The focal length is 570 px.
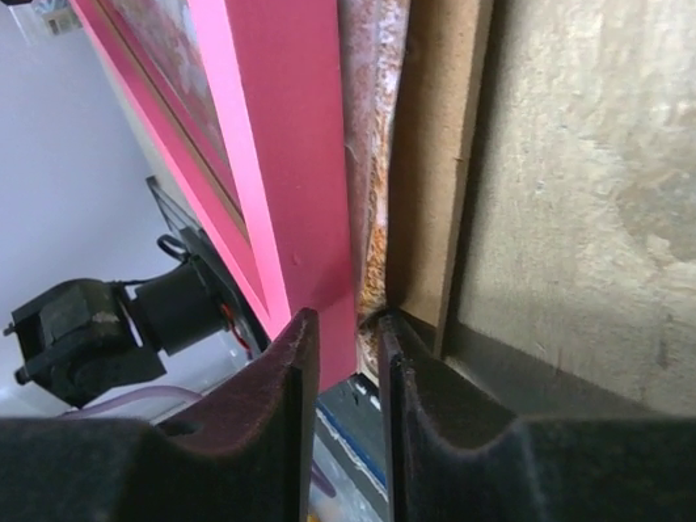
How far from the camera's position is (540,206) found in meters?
0.086

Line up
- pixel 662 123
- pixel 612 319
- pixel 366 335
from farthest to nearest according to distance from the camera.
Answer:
pixel 366 335 > pixel 612 319 > pixel 662 123

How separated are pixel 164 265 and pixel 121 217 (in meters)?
0.085

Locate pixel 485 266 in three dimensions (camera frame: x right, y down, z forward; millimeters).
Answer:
(26, 1, 107)

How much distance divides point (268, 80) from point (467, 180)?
0.039 metres

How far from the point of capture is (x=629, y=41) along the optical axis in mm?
60

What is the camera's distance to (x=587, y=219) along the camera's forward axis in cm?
7.8

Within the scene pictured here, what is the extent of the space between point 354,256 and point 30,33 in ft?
1.203

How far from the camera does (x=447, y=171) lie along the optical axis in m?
0.096

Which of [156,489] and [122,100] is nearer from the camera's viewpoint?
[156,489]

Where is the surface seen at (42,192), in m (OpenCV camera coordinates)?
(-0.358, -0.081, 0.667)

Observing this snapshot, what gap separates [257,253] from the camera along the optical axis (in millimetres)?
147

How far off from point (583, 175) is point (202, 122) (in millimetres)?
194

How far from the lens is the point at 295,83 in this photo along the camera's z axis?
0.104 m

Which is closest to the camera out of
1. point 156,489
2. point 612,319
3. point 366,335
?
point 156,489

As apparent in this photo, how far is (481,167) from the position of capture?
0.094m

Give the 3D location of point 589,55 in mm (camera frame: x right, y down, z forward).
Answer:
(28, -24, 66)

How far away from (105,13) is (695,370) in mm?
330

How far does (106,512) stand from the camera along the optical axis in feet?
0.103

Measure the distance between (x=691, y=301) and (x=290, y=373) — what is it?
62mm

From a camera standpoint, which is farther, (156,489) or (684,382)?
(684,382)

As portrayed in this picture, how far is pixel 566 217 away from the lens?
82mm

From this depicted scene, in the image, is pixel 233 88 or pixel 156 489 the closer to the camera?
pixel 156 489
